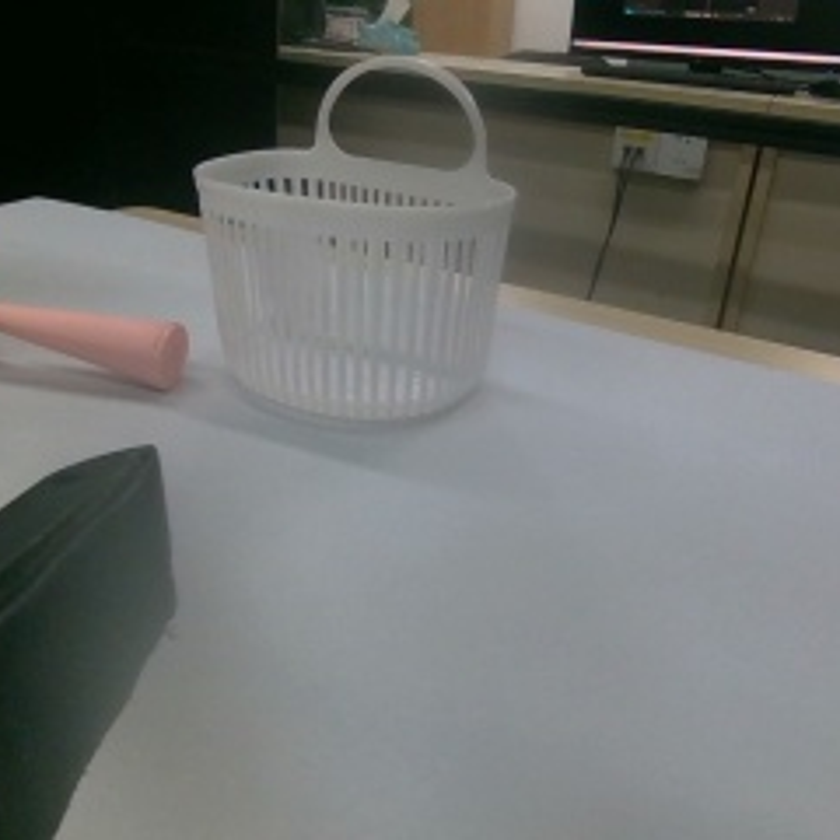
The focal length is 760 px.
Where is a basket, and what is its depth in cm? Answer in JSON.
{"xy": [355, 239], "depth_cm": 28.8}
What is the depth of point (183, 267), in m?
0.50
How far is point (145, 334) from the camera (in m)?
0.33
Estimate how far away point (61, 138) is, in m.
1.13
